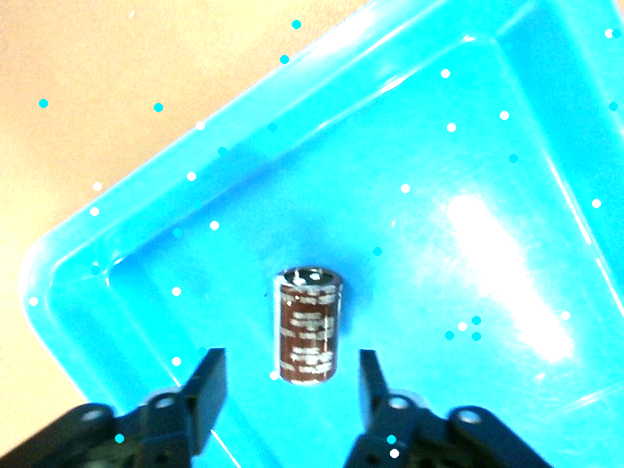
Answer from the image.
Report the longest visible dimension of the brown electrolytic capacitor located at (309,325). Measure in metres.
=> 0.049 metres
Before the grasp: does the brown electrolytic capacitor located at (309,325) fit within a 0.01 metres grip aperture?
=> No
